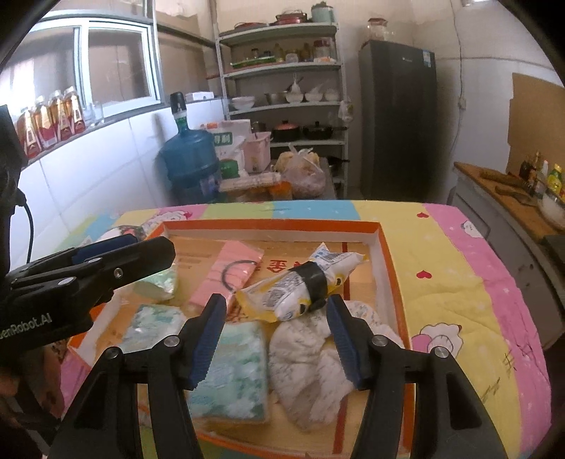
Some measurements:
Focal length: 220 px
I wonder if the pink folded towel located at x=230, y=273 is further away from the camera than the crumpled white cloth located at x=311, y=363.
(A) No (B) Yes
(B)
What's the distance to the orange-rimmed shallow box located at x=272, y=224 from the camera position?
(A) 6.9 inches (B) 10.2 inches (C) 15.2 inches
(B)
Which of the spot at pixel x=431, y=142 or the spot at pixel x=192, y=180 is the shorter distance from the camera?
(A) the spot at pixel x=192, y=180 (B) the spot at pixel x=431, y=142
(A)
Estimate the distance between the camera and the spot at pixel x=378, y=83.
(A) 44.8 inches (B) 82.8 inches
(A)
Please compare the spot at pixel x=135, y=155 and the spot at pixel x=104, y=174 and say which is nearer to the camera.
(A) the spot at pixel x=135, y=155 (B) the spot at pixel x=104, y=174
(B)
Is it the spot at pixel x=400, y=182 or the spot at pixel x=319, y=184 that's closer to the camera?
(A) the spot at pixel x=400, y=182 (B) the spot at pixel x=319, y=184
(B)
